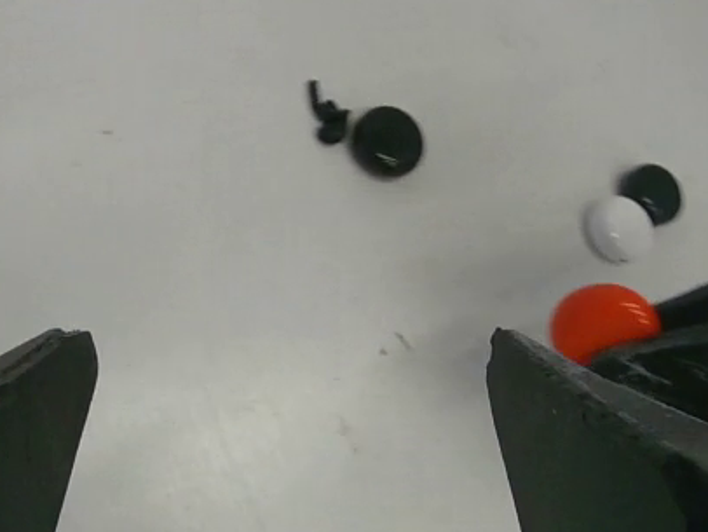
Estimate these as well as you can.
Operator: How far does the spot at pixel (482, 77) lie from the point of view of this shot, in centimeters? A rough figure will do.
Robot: 52 cm.
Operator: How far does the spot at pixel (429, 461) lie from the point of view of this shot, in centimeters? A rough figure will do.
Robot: 41 cm.
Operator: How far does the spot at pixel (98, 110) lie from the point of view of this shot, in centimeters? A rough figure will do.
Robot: 38 cm.
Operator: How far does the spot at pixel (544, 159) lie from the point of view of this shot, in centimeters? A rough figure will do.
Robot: 52 cm.
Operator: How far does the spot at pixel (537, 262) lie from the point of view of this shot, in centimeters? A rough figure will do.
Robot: 49 cm.
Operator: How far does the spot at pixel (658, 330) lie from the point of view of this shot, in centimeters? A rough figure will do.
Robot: 34 cm.
